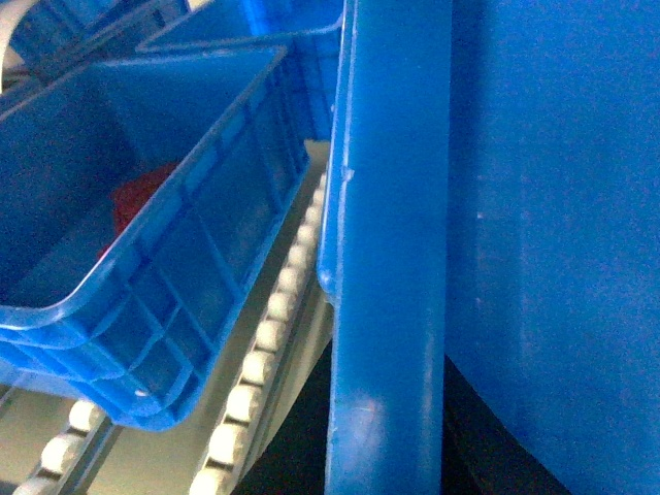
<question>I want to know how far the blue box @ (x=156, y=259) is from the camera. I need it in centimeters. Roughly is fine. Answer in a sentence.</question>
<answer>Seen from the camera, the blue box @ (x=156, y=259) lies at a depth of 30 centimeters.</answer>
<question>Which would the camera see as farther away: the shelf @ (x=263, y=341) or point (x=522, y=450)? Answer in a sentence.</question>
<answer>Between the shelf @ (x=263, y=341) and point (x=522, y=450), the greater distance from the camera belongs to the shelf @ (x=263, y=341).</answer>
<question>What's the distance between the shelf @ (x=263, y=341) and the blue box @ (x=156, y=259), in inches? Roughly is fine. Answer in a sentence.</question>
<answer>The actual distance between the shelf @ (x=263, y=341) and the blue box @ (x=156, y=259) is close to 6 inches.</answer>
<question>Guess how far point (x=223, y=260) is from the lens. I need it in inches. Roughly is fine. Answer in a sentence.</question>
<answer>The depth of point (x=223, y=260) is 15 inches.</answer>
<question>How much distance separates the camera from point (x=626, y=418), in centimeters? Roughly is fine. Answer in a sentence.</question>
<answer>Seen from the camera, point (x=626, y=418) lies at a depth of 19 centimeters.</answer>
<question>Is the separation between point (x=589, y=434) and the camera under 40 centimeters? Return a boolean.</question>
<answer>true</answer>
